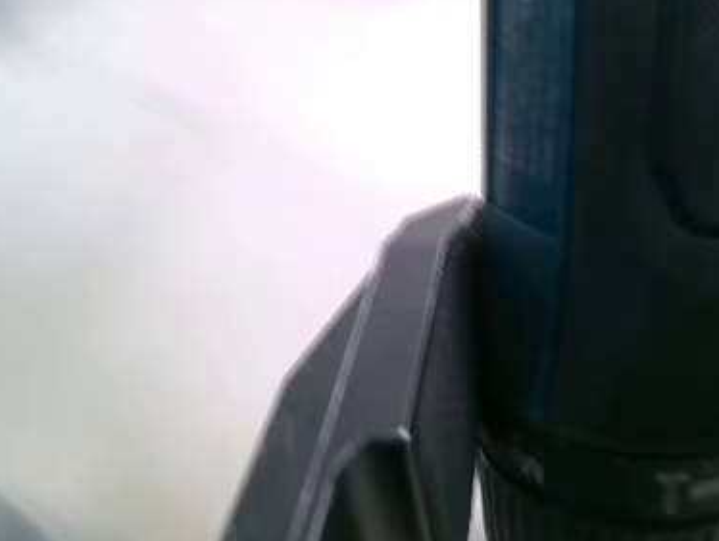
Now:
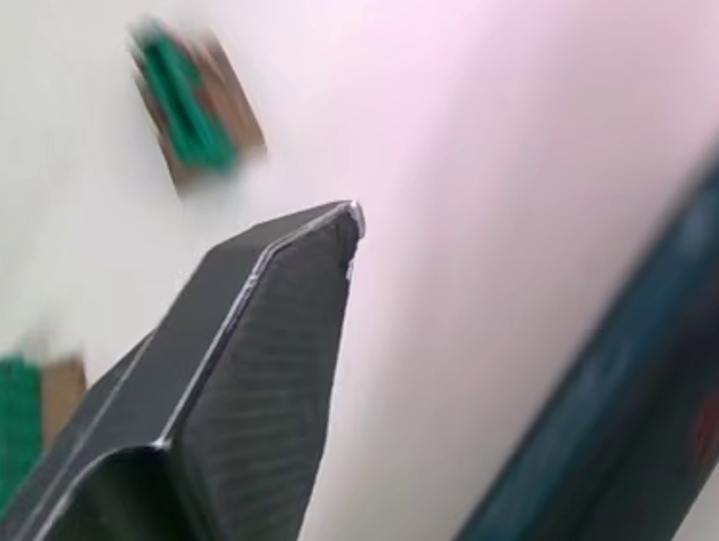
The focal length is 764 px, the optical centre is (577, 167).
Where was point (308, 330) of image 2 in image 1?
on the gripper
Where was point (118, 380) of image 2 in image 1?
on the gripper
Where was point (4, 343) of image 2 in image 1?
out of view
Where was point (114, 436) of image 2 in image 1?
on the gripper
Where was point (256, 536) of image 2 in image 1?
on the gripper
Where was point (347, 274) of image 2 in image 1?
on the gripper
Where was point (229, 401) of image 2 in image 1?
on the gripper
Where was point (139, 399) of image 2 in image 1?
on the gripper
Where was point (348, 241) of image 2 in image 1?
on the gripper
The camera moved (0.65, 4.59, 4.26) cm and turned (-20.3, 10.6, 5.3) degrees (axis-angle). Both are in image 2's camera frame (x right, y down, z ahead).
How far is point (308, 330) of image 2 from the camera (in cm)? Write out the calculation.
Match in image 1: it moves with the camera, so can't triangulate
Depth ≈ 8.2 cm
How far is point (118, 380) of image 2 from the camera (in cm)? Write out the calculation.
Match in image 1: it moves with the camera, so can't triangulate
Depth ≈ 6.2 cm
